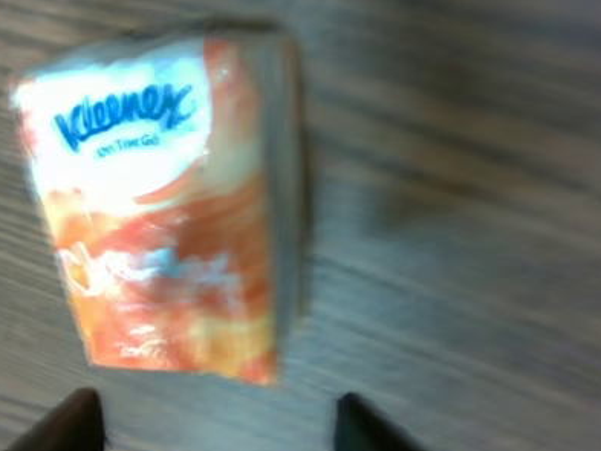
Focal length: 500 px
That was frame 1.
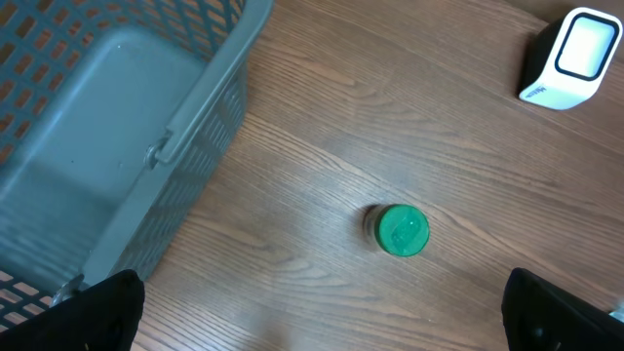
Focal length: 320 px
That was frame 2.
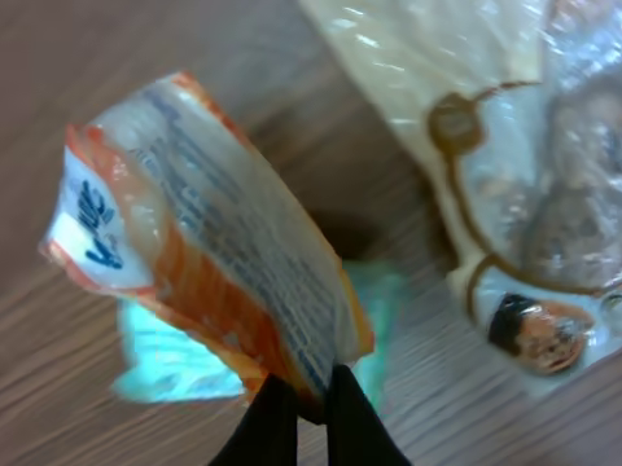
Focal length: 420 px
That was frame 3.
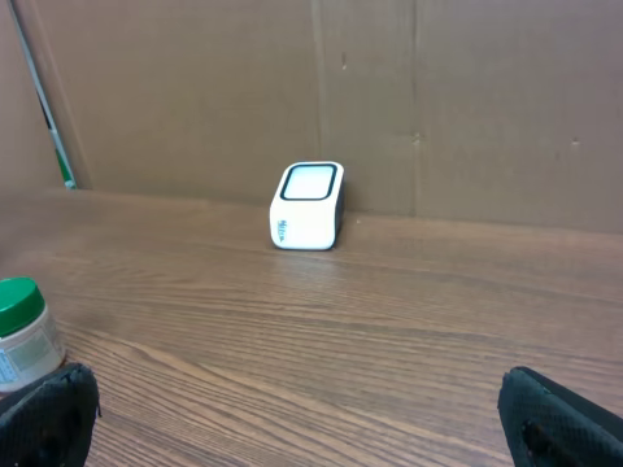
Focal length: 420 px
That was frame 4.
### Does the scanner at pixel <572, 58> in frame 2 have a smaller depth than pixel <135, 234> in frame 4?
yep

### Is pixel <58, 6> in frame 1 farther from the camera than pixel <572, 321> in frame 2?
yep

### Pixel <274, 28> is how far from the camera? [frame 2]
49.6 cm

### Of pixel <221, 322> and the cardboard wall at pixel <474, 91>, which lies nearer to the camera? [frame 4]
pixel <221, 322>

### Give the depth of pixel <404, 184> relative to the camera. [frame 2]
48.8 cm

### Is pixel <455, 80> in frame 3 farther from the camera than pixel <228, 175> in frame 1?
yep

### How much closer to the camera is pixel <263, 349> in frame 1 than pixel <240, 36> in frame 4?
55.8 cm

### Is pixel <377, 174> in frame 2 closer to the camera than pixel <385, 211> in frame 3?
nope

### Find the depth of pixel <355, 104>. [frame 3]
17.3 cm

